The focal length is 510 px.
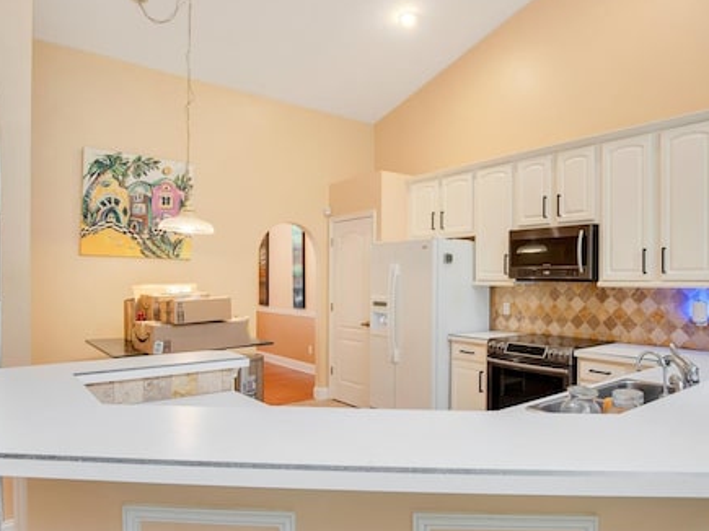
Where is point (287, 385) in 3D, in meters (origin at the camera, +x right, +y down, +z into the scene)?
(-0.83, 1.55, 6.67)

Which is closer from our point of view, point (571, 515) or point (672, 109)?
point (571, 515)

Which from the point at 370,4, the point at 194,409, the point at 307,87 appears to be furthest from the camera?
the point at 307,87

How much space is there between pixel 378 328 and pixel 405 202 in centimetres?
136

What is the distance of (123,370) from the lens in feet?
7.17

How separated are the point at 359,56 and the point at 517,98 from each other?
154 centimetres

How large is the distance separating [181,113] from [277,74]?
97cm

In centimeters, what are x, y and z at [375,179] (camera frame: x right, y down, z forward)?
(24, -87, 527)

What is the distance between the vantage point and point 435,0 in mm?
4277

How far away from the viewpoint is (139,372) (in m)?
2.22

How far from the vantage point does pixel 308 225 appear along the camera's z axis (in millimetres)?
5809

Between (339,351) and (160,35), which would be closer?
(160,35)

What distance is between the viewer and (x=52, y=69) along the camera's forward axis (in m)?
4.47

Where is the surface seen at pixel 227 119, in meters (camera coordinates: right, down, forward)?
(-1.22, -1.43, 5.27)

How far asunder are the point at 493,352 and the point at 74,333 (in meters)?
3.43

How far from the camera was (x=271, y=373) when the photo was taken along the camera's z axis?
758 centimetres

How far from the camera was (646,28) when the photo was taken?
3.64 metres

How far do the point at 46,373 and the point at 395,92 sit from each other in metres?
4.52

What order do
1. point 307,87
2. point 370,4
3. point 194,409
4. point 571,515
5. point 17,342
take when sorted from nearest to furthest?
point 571,515 → point 194,409 → point 17,342 → point 370,4 → point 307,87

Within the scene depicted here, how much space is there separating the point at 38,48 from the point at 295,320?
4641mm

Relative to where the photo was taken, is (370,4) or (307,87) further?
(307,87)

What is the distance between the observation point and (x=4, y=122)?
9.14 ft

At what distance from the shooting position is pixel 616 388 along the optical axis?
6.94 ft
